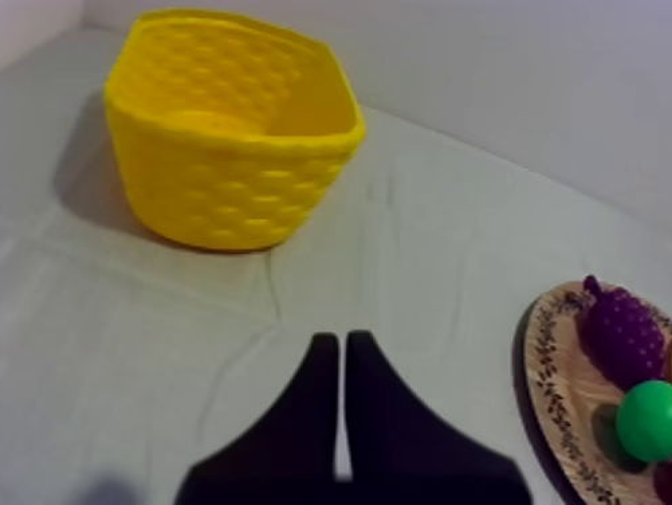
(1) From the spot at (364, 313), how far is the spot at (365, 263) in cm? Don't use digits.
Solution: Six centimetres.
(2) Camera-to-spot at (365, 263) range in cm? Don't use digits.
Solution: Forty-seven centimetres.
(3) How far away from the viewer does the spot at (31, 333) sit in cm? Don't use digits.
Solution: Thirty-one centimetres.
(4) Judging by depth only, is the spot at (94, 282) nearer to the viewer than the spot at (34, 144)? Reply YES or NO.
Solution: YES.
(5) Please tell me the depth of the spot at (637, 179) as seen from the camera. Report lengths in cm. Don't use digits.
Solution: Seventy-three centimetres.
(6) I want the depth gap: how far behind the spot at (364, 313) is the spot at (480, 78) in cm? Don't use digits.
Solution: Twenty-seven centimetres.
